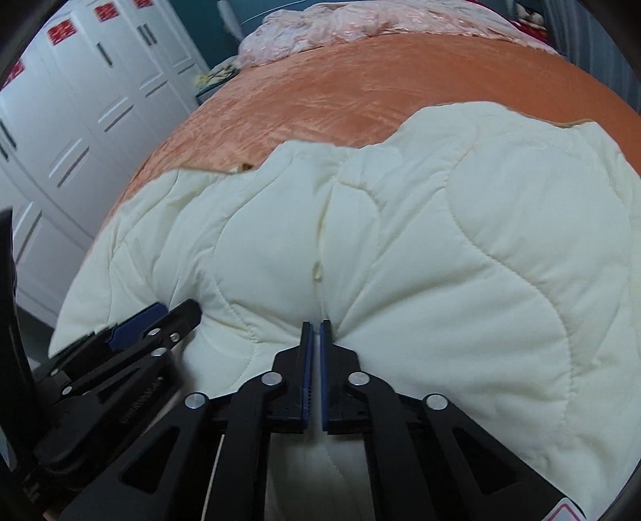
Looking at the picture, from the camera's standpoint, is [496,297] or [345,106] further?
[345,106]

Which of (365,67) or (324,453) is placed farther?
(365,67)

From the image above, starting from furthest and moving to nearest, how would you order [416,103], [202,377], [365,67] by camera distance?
[365,67]
[416,103]
[202,377]

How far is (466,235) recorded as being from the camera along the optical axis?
88 millimetres

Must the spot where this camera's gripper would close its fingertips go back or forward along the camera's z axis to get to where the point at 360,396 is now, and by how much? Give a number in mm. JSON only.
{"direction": "back", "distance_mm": 57}

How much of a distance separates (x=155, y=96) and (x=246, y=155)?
4.892ft

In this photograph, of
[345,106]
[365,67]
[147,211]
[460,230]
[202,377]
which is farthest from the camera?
[365,67]

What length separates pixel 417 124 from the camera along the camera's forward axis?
13.5 centimetres

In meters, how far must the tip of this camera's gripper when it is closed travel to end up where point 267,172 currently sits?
0.11

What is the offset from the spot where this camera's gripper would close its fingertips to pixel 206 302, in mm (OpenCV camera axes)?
(-71, -17, 8)

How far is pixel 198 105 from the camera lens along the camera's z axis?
1390 millimetres

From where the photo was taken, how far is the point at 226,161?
0.31 metres

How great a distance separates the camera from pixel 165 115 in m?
1.12

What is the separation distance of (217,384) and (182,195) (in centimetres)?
15.1

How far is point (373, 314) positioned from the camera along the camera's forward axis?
0.337 ft

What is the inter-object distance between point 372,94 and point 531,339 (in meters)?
0.37

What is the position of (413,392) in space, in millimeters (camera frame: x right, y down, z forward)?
(35, 47, 82)

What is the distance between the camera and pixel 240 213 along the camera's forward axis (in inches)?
5.52

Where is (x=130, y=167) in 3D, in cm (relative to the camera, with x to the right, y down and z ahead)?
(-101.7, -54.3, 94.3)

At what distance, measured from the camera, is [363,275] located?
107mm

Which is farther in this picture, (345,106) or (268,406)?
(345,106)

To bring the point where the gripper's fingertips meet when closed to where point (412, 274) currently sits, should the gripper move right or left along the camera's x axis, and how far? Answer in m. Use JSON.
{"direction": "right", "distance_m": 0.035}

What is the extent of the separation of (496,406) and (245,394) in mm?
86

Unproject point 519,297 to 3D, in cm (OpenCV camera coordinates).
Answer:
(7.1, 1.0, 6.9)

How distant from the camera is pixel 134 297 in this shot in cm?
15.2

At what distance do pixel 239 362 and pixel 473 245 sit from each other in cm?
12.2

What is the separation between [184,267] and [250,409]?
0.378 feet
